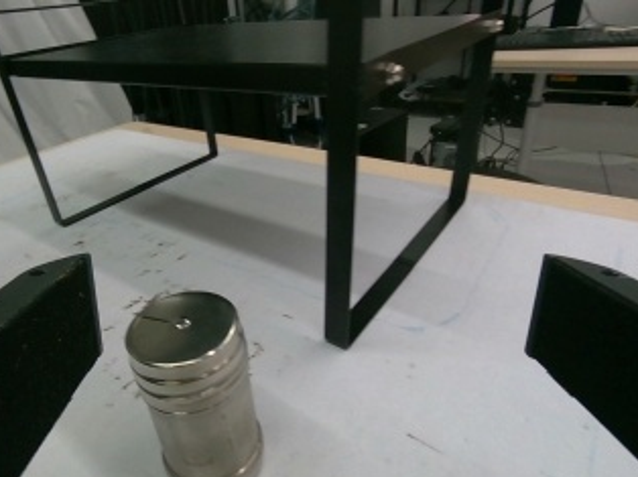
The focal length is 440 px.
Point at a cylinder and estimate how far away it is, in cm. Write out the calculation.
Location: (192, 390)
Opposite edges: (144, 400), (251, 382)
Apparent size = sqrt((251 - 144)^2 + (400 - 382)^2) = 109 px
Physical size ≈ 3.8 cm
Depth = focal length * physical size / apparent size = 440 * 3.8 / 109 = 15.3 cm
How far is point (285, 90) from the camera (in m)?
0.195
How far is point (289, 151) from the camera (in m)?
0.547
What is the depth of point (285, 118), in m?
2.417
